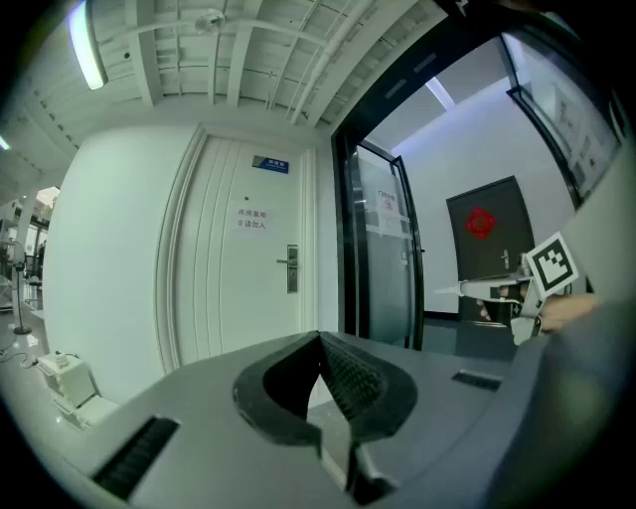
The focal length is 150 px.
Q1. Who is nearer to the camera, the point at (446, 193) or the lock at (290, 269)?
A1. The lock at (290, 269).

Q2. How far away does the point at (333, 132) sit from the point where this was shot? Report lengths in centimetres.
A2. Close to 148.0 centimetres.

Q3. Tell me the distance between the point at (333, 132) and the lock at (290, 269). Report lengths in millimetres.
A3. ~1658 millimetres

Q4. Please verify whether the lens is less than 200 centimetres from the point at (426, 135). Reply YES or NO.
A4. NO.

